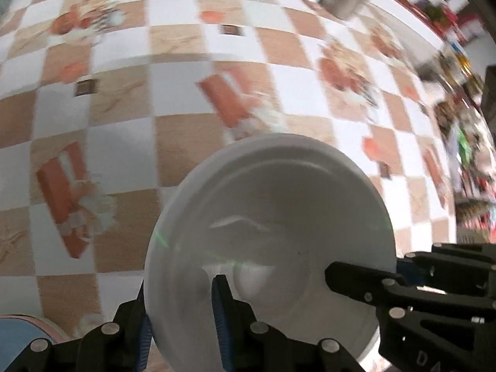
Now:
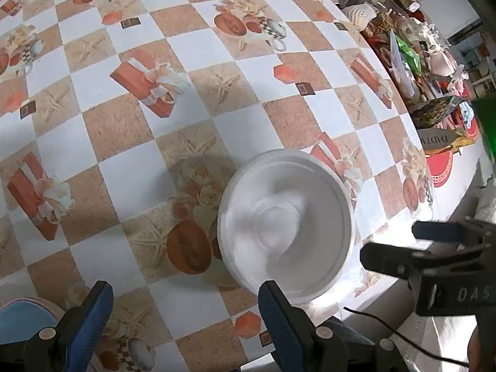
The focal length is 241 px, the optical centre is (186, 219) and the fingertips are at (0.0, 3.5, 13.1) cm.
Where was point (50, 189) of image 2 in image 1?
[90, 197]
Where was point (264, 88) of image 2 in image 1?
[351, 159]
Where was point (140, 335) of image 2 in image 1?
out of view
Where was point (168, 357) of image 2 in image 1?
out of view
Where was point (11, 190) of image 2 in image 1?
[40, 179]
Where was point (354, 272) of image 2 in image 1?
[369, 360]
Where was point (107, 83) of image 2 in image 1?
[191, 92]
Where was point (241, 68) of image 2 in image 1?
[336, 129]
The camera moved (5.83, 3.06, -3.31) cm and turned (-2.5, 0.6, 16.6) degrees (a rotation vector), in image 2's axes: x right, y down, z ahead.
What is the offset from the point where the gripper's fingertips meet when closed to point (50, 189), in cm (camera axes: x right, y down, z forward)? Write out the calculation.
In image 1: (90, 197)
Lens distortion: too large to triangulate
Depth by eye ≈ 23.5 cm
Right of the camera ≈ -14.9 cm
Down from the camera ≈ -3.4 cm
Offset = (right, down, depth) - fingertips = (-14.9, -3.4, 23.5) - (0.0, 3.5, 13.1) = (-14.9, -6.9, 10.4) cm
Between the fingers? no
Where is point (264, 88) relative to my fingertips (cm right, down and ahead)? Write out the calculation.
In image 1: (351, 159)
Lens distortion: too large to triangulate
Depth by eye ≈ 23.7 cm
Right of the camera ≈ 9.0 cm
Down from the camera ≈ -15.1 cm
Offset = (right, down, depth) - fingertips = (9.0, -15.1, 23.7) - (0.0, 3.5, 13.1) = (9.0, -18.6, 10.6) cm
Between the fingers? no
